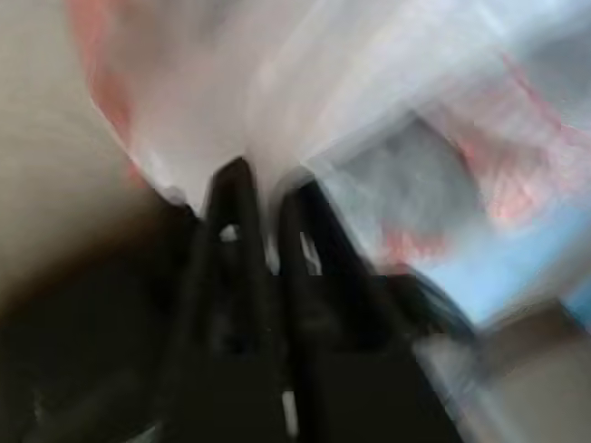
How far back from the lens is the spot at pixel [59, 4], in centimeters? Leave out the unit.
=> 38.9
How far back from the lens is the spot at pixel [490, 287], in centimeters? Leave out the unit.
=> 110.3
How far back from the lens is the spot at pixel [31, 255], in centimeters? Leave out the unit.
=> 55.5
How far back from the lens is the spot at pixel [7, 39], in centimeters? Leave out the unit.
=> 39.0
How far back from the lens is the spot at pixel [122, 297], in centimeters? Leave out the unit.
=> 50.3
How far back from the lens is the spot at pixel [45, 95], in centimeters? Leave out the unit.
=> 43.6
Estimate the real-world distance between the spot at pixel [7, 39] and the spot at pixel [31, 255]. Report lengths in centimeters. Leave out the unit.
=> 24.2
